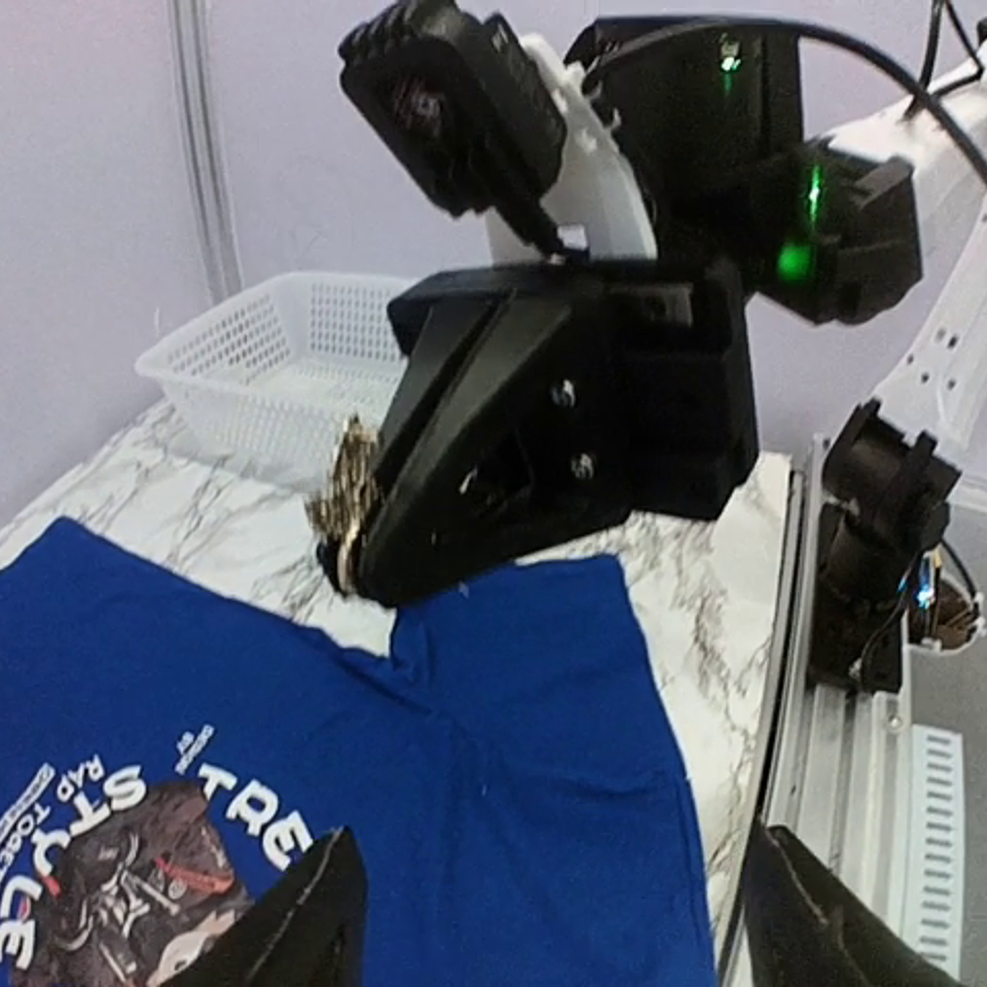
Question: How far do I shift left or right to line up with the T-shirt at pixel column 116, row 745 in mm? A rough figure will do. Answer in JSON. Positive means right.
Answer: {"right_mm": -284}

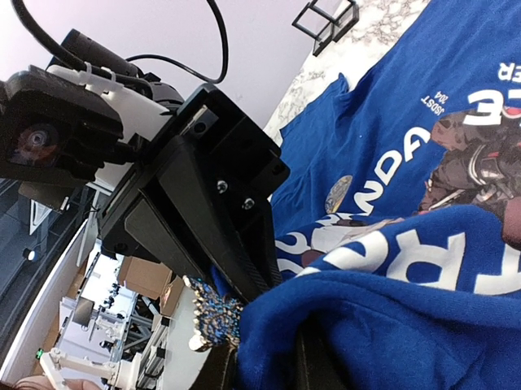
Question: How far do I shift left or right to line up with the white lettering at pixel column 413, row 252 in mm? A rough figure will do. Answer in JSON. Use signs: + is right.
Answer: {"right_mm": 52}

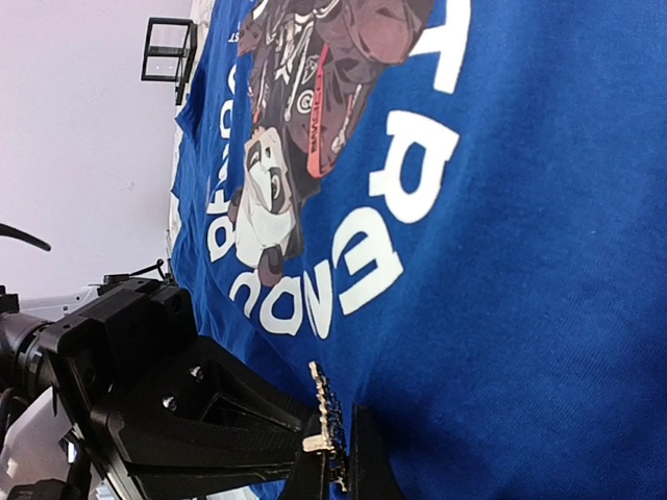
Question: How far do I shift left or right to line up with the T-shirt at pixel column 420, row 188 in mm? A rough figure will do. Answer in JSON. Positive means right.
Answer: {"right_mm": 24}

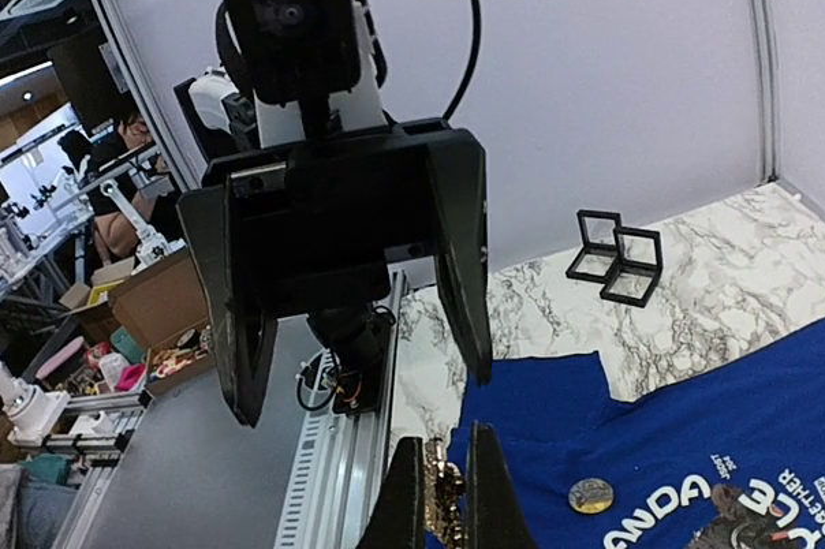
Question: How far do I shift left or right to line up with the royal-blue panda T-shirt at pixel column 747, row 454 in mm? A rough figure will do. Answer in JSON. Positive means right.
Answer: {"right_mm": 311}

